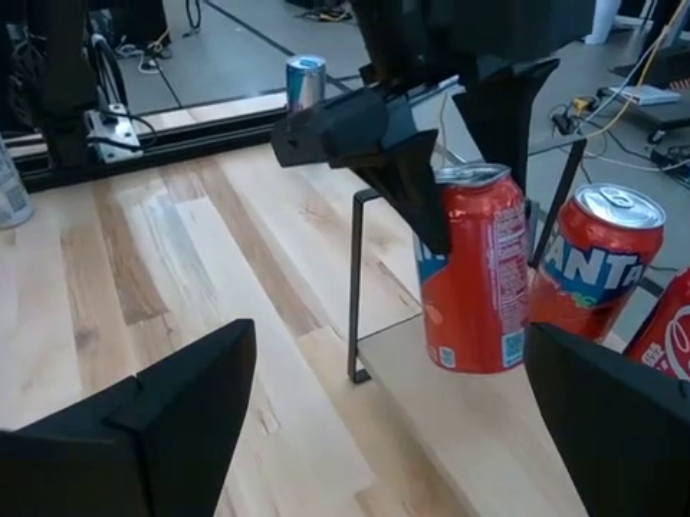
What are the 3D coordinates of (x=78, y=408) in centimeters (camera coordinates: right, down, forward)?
(-3.7, 2.1, 6.5)

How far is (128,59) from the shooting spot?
3.555 metres

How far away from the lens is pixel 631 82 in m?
2.978

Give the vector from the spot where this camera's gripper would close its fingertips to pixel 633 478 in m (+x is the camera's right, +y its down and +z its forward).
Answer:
(0.033, 0.015, -0.038)

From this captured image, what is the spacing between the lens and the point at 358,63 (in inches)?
143.77

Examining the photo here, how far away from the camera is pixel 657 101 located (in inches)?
109.57

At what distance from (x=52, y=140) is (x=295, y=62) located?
0.326 metres

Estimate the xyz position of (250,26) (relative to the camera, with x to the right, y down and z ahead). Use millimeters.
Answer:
(-881, -2171, 4379)

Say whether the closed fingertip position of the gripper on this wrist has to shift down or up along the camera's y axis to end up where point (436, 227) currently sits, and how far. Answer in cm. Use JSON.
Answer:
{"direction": "up", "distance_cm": 3.6}

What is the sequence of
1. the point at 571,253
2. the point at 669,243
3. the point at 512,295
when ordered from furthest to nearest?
the point at 669,243 → the point at 571,253 → the point at 512,295

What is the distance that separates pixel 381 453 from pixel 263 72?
346.2 centimetres

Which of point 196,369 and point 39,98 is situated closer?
point 196,369

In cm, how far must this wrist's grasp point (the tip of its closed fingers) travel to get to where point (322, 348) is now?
31.9

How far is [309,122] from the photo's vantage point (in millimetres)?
203

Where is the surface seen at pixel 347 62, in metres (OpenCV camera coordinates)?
(0.017, -1.524, 3.635)

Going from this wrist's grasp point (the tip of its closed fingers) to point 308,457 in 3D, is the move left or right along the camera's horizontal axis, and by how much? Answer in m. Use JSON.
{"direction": "left", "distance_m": 0.039}

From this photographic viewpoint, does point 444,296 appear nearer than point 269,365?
Yes

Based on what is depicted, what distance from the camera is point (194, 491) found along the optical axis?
76mm

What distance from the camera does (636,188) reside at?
2.303 meters

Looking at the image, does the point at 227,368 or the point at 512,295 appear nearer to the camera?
the point at 227,368

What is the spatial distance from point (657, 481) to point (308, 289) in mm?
422

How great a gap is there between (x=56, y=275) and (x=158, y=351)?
0.548 ft

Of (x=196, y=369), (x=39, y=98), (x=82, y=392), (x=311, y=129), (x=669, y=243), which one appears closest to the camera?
(x=196, y=369)

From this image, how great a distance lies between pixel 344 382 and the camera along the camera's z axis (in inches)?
15.50

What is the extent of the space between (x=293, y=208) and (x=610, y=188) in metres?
0.370

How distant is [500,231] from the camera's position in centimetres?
26.0

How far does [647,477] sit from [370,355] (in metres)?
0.295
